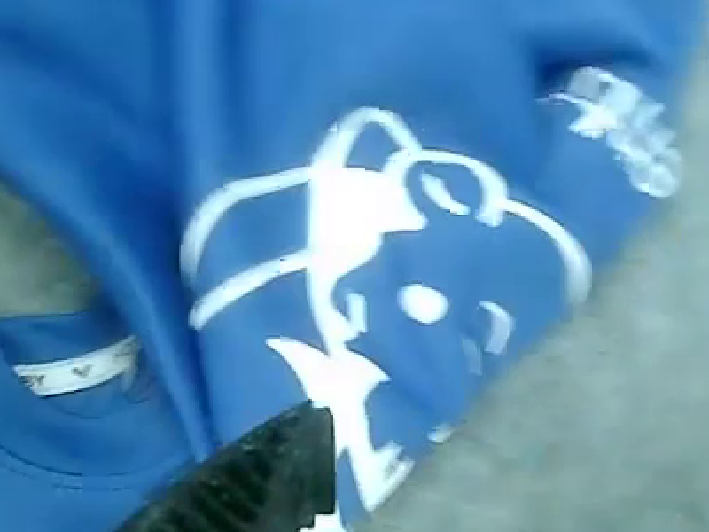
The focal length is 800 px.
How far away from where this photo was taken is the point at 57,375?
0.237 metres

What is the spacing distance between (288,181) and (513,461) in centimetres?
11.3

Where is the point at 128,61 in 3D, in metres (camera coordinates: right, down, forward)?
(-0.062, -0.056, 0.228)

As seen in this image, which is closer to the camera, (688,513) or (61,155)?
(61,155)

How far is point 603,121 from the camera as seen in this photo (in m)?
0.238

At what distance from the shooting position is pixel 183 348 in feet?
0.747

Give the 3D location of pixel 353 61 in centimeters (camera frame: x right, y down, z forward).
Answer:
(0.0, -5.5, 22.2)

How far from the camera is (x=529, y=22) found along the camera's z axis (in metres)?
0.231

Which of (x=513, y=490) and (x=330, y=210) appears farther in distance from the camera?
(x=513, y=490)

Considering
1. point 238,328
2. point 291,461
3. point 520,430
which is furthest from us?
point 520,430

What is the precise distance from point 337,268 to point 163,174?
2.22 inches

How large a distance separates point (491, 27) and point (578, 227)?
63mm

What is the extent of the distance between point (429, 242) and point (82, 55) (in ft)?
0.352

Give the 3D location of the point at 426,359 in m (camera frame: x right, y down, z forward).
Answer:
(0.021, 0.027, 0.231)

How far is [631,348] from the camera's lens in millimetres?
249

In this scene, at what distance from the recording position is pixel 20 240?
23.2cm

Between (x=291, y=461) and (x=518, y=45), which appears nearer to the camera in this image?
(x=291, y=461)

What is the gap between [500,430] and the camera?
25.0 cm

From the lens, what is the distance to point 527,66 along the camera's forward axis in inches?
9.20

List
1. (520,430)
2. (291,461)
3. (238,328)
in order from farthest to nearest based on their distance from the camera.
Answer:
(520,430)
(238,328)
(291,461)

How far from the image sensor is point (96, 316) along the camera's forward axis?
0.237 meters

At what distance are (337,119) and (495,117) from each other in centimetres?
4.5
